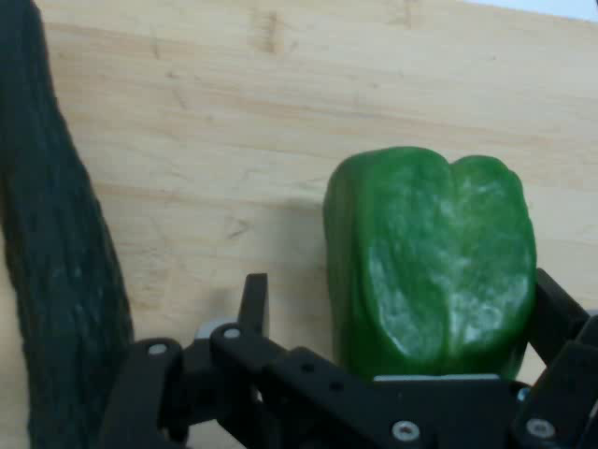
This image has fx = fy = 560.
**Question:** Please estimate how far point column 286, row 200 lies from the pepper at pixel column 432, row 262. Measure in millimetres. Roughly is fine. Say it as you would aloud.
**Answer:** Eighty-nine millimetres.

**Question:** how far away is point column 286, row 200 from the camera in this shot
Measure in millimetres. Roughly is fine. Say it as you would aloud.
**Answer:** Two hundred thirty-four millimetres.

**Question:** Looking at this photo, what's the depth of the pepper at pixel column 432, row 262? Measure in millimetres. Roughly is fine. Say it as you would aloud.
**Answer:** One hundred fifty-nine millimetres.

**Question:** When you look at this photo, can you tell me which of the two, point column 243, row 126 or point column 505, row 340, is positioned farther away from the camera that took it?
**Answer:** Point column 243, row 126.

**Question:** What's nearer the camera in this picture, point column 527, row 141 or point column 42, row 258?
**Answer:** Point column 42, row 258.

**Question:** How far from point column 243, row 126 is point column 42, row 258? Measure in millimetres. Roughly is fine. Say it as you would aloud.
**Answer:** Ninety-eight millimetres.

